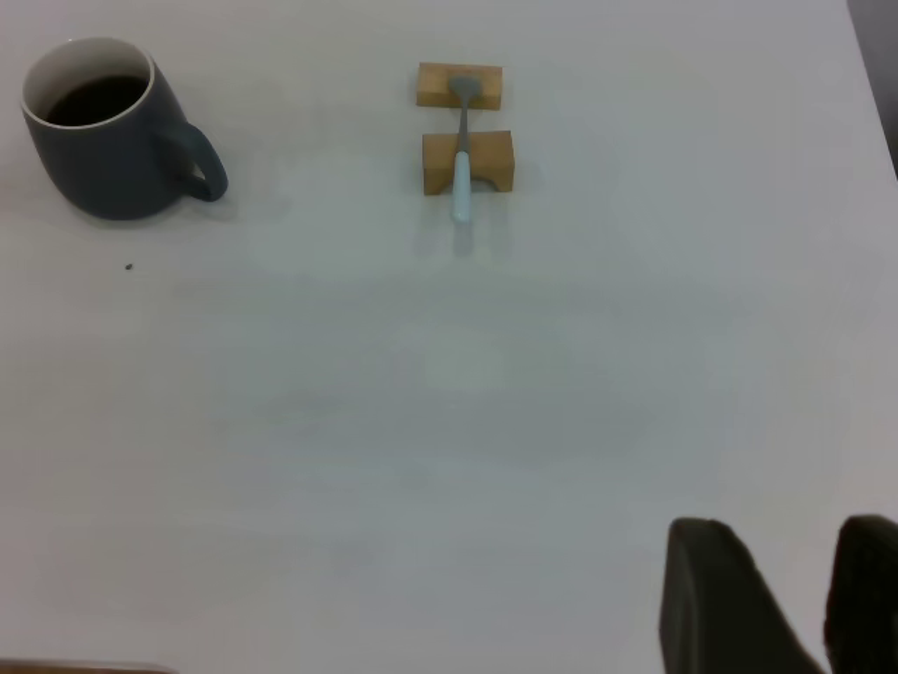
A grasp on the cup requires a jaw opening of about 3.8 in.
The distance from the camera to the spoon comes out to 21.9 in.
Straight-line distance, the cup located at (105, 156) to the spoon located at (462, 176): 8.6 in.
